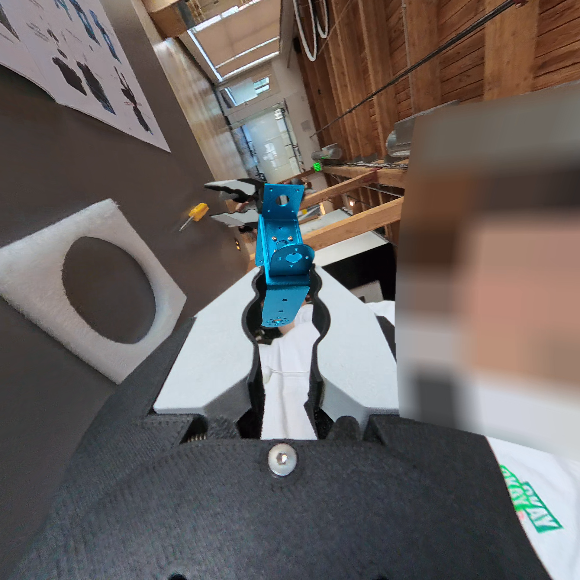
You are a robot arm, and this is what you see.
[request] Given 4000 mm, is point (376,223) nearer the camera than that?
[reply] yes
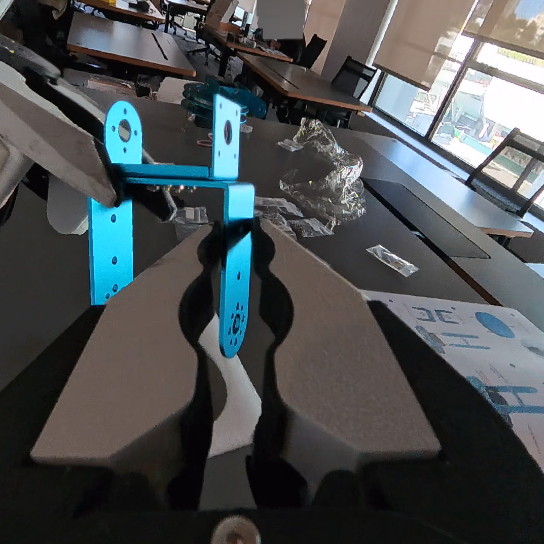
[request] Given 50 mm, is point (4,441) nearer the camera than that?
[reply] no
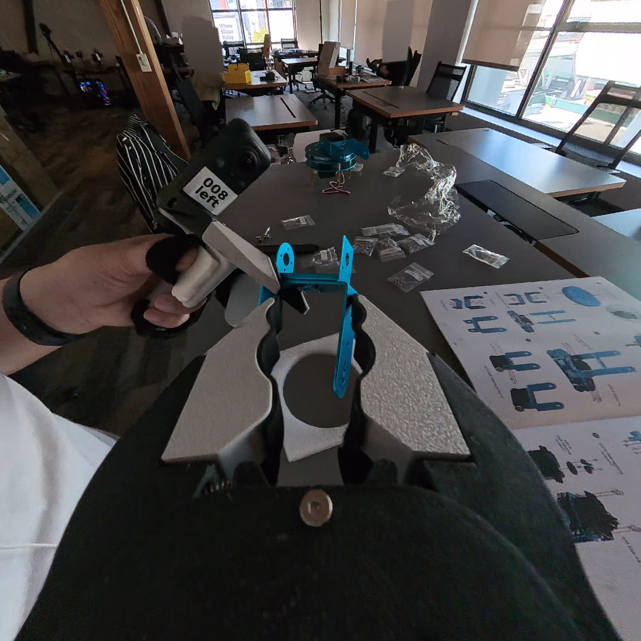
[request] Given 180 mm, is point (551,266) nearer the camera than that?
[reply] no
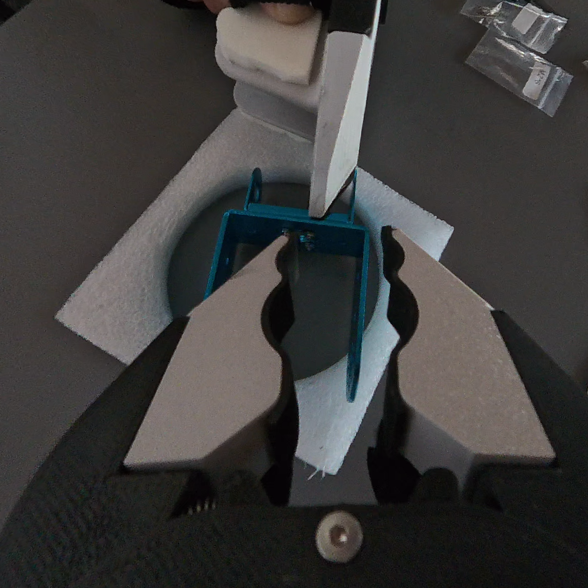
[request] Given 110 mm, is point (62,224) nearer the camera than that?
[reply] no
